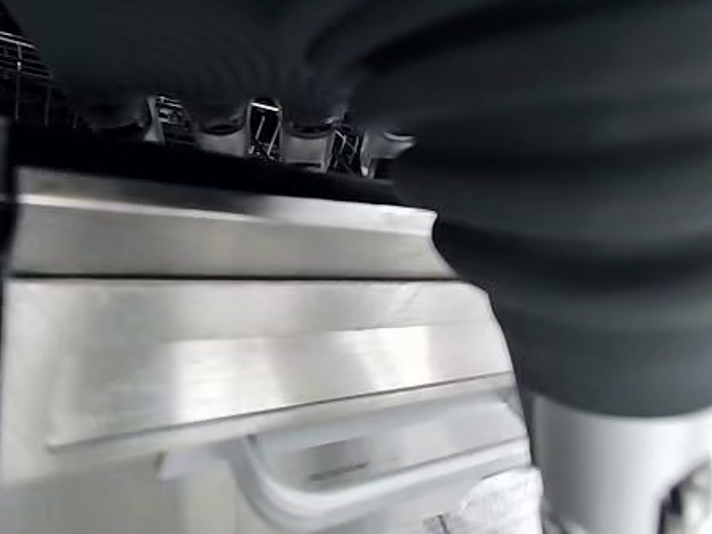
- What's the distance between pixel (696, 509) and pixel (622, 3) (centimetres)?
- It's about 8.4 centimetres.
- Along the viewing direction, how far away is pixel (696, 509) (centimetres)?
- Somewhere near 9.0 centimetres.
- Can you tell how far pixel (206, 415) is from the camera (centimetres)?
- 12.0 centimetres, roughly.
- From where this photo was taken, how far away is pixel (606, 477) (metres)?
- Pixel (606, 477) sits about 0.077 metres away.
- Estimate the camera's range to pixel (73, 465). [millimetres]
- Roughly 106 millimetres.
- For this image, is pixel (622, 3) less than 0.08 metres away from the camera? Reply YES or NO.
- YES.
